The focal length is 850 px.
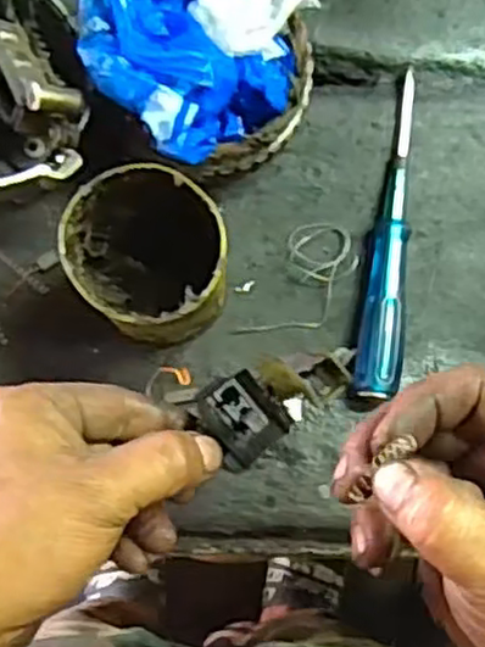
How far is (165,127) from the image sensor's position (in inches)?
17.14

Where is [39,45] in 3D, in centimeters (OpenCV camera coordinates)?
(-10.3, -14.1, 46.8)

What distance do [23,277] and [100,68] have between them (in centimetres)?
14.1

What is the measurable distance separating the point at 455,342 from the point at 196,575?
81.6 centimetres

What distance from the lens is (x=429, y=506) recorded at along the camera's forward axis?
25.4 cm

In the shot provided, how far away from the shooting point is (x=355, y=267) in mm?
515

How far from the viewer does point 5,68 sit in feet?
1.450

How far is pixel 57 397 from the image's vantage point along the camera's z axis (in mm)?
339

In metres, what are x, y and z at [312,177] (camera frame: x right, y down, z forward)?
(0.044, -0.087, 0.527)

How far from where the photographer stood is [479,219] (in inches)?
20.43

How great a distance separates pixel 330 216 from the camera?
0.523 m

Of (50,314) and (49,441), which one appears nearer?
(49,441)

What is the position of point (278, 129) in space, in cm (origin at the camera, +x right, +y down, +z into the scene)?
(2.1, -10.4, 47.7)

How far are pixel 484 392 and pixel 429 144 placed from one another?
10.97 inches

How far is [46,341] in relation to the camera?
0.514 meters

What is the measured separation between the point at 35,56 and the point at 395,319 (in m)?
0.235

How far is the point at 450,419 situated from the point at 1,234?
32.9 cm

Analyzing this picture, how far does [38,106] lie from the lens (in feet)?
1.376

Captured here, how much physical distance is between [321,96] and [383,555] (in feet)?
1.063
